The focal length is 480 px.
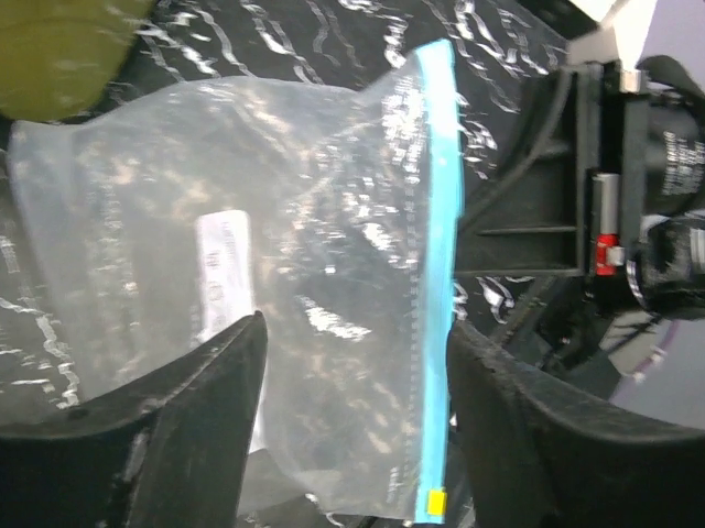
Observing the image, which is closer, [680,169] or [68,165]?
[680,169]

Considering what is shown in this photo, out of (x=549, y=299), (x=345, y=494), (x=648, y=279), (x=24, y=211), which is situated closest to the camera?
(x=345, y=494)

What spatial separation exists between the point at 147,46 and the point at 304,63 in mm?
134

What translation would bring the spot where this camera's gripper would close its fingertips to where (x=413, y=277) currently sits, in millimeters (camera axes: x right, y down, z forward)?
(30, -13, 85)

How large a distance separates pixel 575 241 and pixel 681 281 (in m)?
0.23

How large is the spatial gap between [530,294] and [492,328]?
5.9cm

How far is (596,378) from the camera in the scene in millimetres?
489

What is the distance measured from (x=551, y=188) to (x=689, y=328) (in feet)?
1.50

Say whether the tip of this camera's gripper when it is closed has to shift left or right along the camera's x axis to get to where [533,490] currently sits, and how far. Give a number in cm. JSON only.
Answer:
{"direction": "right", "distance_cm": 2.8}

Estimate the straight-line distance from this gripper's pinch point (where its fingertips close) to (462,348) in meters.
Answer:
0.04

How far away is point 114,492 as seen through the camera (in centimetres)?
6.4

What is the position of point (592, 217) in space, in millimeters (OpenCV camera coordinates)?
(114, -22, 223)

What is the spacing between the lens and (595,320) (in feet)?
1.63

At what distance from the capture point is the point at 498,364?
0.334 ft

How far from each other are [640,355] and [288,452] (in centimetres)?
44.8

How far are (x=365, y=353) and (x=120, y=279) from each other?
0.20m

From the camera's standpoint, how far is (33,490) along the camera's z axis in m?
0.05

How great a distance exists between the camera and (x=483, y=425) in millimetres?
106

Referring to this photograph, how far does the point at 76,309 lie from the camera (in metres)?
0.33

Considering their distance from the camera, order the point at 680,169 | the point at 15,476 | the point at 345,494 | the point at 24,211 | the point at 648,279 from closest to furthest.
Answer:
the point at 15,476 → the point at 680,169 → the point at 345,494 → the point at 24,211 → the point at 648,279

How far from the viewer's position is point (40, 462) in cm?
5.0

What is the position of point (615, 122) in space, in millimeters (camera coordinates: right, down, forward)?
(122, -66, 218)

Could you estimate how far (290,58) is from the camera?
0.44 m

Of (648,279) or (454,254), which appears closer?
(454,254)

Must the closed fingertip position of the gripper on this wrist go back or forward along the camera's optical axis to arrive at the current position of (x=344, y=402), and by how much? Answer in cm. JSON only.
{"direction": "forward", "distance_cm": 9.0}

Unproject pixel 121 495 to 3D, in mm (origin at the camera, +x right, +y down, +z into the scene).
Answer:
(-32, 33, 67)

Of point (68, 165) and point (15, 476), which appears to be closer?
point (15, 476)
